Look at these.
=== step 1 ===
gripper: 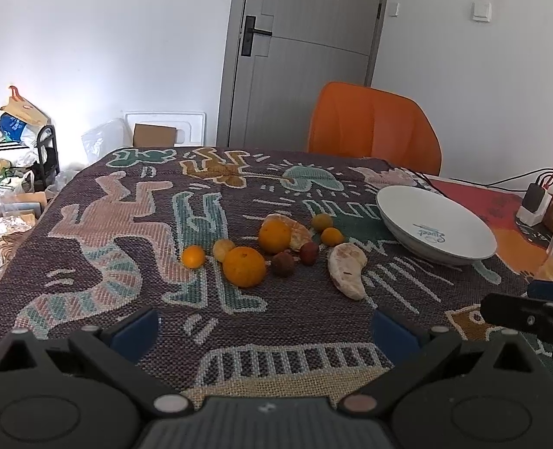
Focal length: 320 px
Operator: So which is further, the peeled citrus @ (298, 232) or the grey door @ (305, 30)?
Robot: grey door
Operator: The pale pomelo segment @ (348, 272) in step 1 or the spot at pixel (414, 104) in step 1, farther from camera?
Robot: spot at pixel (414, 104) in step 1
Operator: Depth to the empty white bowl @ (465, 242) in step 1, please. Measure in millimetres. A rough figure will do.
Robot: 451
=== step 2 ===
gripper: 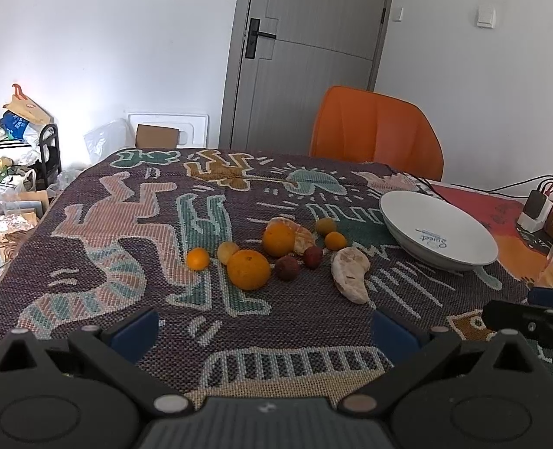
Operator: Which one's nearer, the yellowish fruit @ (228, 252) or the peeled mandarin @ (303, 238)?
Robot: yellowish fruit
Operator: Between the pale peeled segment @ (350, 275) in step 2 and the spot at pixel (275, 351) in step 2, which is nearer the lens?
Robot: spot at pixel (275, 351) in step 2
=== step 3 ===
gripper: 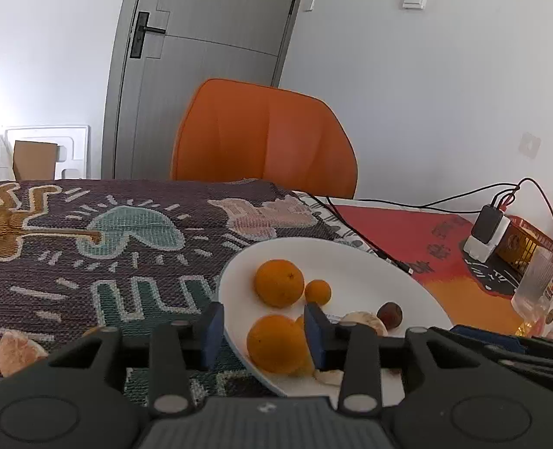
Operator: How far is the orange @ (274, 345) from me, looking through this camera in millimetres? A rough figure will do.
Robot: 194
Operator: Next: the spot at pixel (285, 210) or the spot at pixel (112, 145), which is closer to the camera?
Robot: spot at pixel (285, 210)
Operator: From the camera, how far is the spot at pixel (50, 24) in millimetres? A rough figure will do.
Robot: 1004
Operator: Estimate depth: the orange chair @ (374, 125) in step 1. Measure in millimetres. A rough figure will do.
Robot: 985
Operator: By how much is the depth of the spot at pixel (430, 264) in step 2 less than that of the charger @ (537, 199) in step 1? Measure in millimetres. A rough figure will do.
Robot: 218
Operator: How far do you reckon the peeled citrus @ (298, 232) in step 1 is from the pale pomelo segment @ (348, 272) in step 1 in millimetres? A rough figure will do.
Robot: 86
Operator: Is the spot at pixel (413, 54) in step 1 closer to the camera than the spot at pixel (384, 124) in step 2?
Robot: No
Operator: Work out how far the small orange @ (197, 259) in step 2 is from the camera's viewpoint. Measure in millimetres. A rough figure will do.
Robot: 324
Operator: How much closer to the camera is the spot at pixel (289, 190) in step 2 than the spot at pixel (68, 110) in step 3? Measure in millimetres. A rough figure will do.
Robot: 724
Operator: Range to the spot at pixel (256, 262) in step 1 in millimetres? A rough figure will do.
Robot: 311
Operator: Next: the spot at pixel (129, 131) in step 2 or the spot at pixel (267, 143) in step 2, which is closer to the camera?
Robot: spot at pixel (129, 131) in step 2
